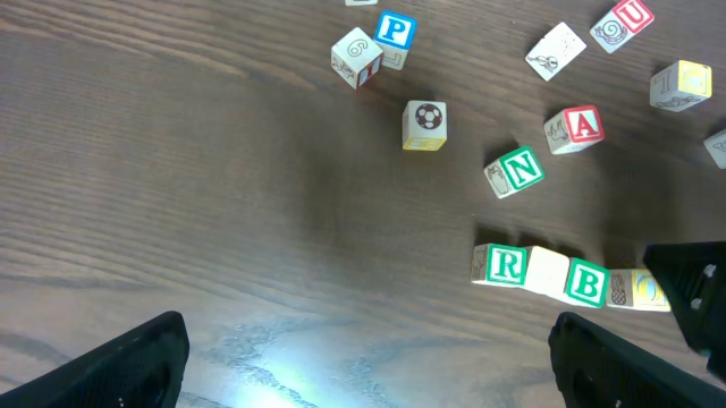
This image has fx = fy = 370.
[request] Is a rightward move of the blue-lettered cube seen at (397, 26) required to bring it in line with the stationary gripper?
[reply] no
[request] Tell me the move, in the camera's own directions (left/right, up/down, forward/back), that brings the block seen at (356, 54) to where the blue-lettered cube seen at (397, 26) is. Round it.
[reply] right by 3 cm, then up by 3 cm, then forward by 1 cm
